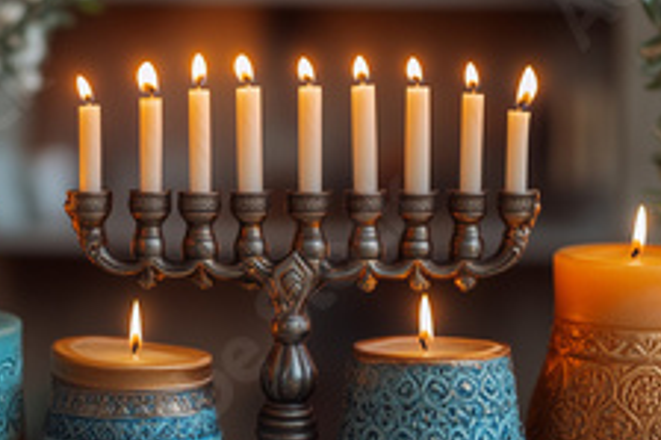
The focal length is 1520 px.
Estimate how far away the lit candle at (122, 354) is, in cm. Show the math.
Edges: (51, 356), (212, 356)
Actual span ≈ 9.7 cm
Span in pixels = 212 − 51 = 161 px
Distance = focal length × actual span ÷ span in pixels = 1520 × 9.7 ÷ 161 = 91.6 cm
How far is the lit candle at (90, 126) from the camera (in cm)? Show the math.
Edges: (87, 78), (91, 193)
Actual span ≈ 7.0 cm
Span in pixels = √((91 − 87)² + (193 − 78)²) = 115 px
Distance = focal length × actual span ÷ span in pixels = 1520 × 7.0 ÷ 115 = 92.5 cm
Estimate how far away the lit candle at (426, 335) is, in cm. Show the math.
Edges: (353, 350), (507, 347)
Actual span ≈ 9.6 cm
Span in pixels = √((507 − 353)² + (350 − 347)²) = 154 px
Distance = focal length × actual span ÷ span in pixels = 1520 × 9.6 ÷ 154 = 94.8 cm
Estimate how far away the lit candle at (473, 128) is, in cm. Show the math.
Edges: (473, 62), (471, 194)
Actual span ≈ 8.2 cm
Span in pixels = √((473 − 471)² + (194 − 62)²) = 132 px
Distance = focal length × actual span ÷ span in pixels = 1520 × 8.2 ÷ 132 = 94.4 cm
